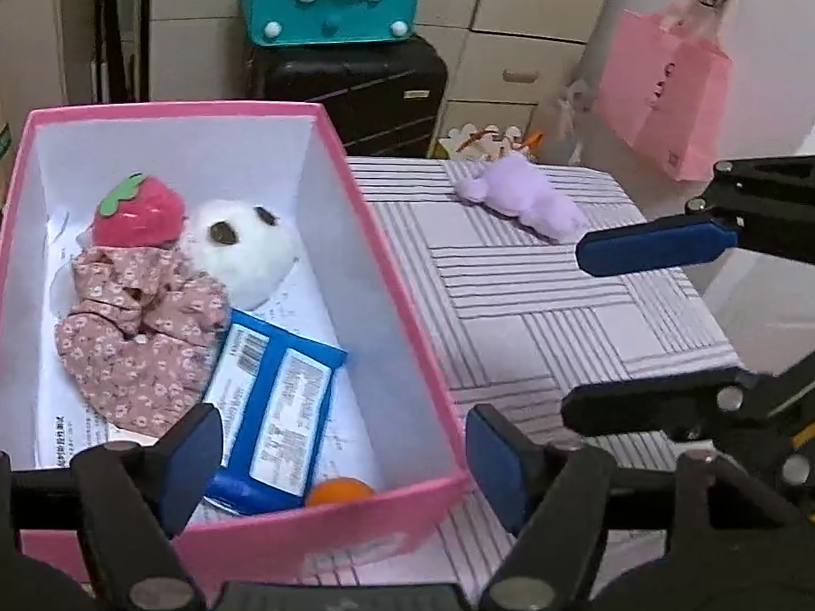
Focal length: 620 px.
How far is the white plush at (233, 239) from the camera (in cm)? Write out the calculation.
Real size ~ 7.1 cm
Endpoints: (200, 206), (278, 285)
Size in pixels = sqrt((278 - 200)**2 + (285 - 206)**2) = 111 px
Distance from the camera = focal length * real size / size in pixels = 620 * 7.1 / 111 = 39.7 cm
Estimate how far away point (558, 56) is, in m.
1.360
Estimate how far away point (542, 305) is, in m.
0.475
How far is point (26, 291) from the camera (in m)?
0.327
